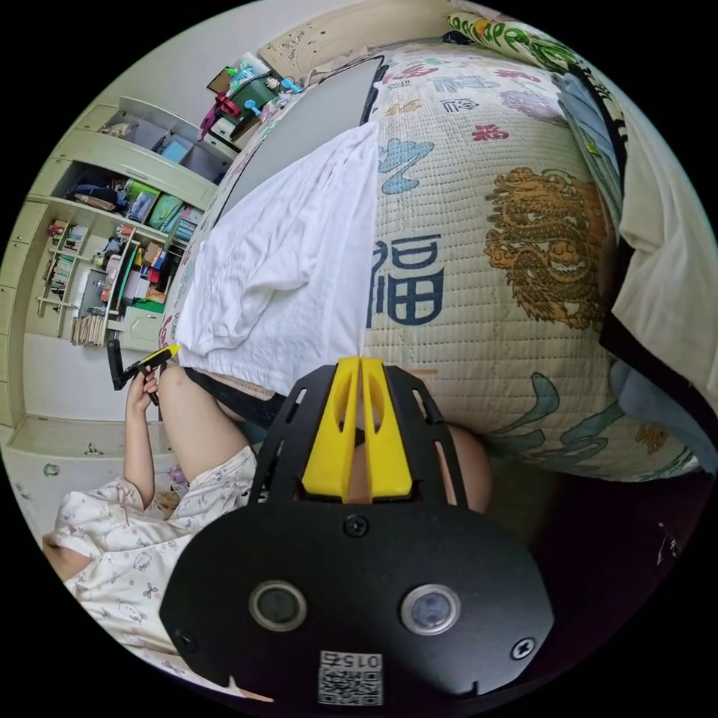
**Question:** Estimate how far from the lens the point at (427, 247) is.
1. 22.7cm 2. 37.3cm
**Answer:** 1. 22.7cm

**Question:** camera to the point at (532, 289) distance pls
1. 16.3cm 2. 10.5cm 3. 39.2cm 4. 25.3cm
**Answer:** 1. 16.3cm

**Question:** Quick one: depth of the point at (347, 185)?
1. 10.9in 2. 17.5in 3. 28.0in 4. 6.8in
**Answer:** 1. 10.9in

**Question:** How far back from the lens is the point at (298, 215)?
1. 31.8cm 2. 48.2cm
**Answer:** 1. 31.8cm

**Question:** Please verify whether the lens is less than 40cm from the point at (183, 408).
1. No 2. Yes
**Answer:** 1. No

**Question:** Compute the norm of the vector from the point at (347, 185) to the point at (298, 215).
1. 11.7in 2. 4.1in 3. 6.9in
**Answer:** 2. 4.1in

